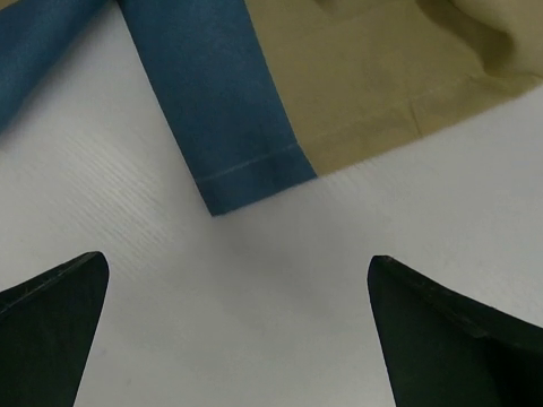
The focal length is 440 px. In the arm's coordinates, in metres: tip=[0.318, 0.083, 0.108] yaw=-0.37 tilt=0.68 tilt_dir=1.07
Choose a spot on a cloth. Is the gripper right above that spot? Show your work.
Cloth: at (269, 48)
Spot straight below the gripper: (226, 209)
Gap right in the image: about 0.022 m
Gap up in the image: about 0.082 m
Image right, in the arm's axes = (cos(yaw), sin(yaw)) = (cos(-0.37), sin(-0.37)) = (0.932, -0.362)
Image up, in the arm's axes = (-sin(yaw), cos(yaw)) = (0.362, 0.932)
Move = gap right * image right + gap up * image up = 0.022 * (0.932, -0.362) + 0.082 * (0.362, 0.932) = (0.050, 0.068) m
Target = tip + move = (0.318, 0.083) + (0.050, 0.068) = (0.368, 0.151) m
Distance to move = sqrt(0.050^2 + 0.068^2) = 0.084 m
Lined up (within 0.02 m)? 0.084 >= 0.02, so no
